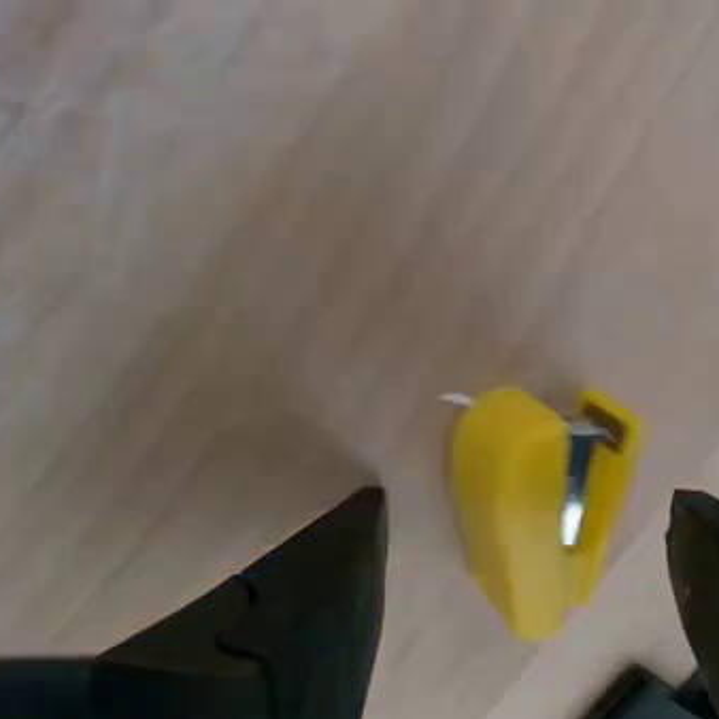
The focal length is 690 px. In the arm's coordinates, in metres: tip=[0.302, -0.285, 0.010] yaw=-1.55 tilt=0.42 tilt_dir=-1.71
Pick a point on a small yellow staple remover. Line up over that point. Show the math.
Small yellow staple remover: at (532, 511)
Going straight down, the gripper lands at: (522, 510)
Gap right in the picture: about -0.002 m
Gap up in the picture: about 0.004 m
Picture right, in the arm's axes = (cos(yaw), sin(yaw)) = (cos(-1.55), sin(-1.55)) = (0.021, -1.000)
Picture up, in the arm's axes = (-sin(yaw), cos(yaw)) = (1.000, 0.021)
Move = gap right * picture right + gap up * picture up = -0.002 * (0.021, -1.000) + 0.004 * (1.000, 0.021) = (0.004, 0.002) m
Goal = tip + move = (0.302, -0.285) + (0.004, 0.002) = (0.306, -0.283) m
Length of the move = sqrt(0.004^2 + 0.002^2) = 0.004 m
Lined up before moving (within 0.02 m)? 0.004 < 0.02, so yes
